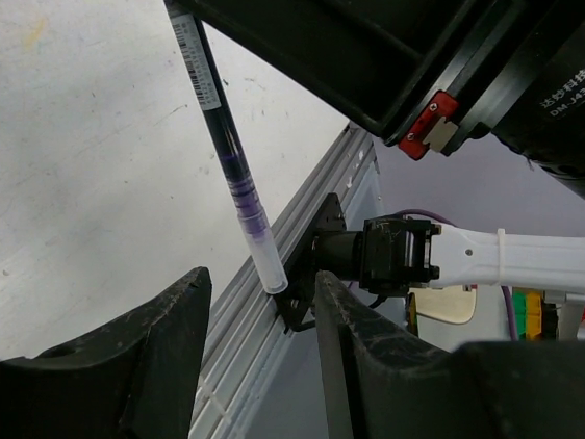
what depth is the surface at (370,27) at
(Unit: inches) ~4.7 in
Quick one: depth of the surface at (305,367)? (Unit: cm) ~51.0 cm
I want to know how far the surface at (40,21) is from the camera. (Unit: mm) ~229 mm
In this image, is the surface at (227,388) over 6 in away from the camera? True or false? true
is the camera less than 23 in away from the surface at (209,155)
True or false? true
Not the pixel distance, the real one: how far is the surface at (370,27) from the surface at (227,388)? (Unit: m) ~0.343 m
